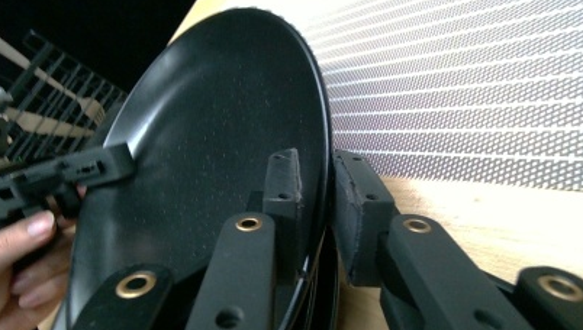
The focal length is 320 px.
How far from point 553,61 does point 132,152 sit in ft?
0.82

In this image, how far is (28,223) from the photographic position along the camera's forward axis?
20.3cm

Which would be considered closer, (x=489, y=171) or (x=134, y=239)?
(x=489, y=171)

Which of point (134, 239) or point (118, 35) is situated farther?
point (118, 35)

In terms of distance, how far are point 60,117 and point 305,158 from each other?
40.0 cm

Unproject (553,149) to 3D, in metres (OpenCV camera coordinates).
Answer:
(0.098, -0.006, 0.118)

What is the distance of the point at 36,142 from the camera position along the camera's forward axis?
37.2cm

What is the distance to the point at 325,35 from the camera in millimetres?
254

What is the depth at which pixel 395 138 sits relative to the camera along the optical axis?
16.3cm

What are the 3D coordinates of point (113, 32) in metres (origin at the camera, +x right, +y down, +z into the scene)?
(-0.590, -0.441, 1.036)

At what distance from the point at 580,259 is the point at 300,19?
268 mm

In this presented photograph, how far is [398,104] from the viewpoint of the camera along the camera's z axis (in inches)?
6.82

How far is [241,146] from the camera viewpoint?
0.583ft

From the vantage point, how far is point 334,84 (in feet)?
0.71

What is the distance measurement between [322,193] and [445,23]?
0.488 feet

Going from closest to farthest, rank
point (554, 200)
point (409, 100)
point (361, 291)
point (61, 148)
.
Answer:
point (554, 200) < point (361, 291) < point (409, 100) < point (61, 148)

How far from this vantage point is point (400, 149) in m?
0.16

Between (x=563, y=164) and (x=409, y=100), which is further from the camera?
(x=409, y=100)

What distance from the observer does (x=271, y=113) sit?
0.17 m

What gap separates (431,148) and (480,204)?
0.04m

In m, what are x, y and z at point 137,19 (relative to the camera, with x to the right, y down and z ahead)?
(-0.533, -0.504, 1.079)

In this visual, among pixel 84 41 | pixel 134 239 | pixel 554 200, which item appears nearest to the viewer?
pixel 554 200

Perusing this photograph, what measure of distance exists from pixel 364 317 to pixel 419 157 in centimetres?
7.6
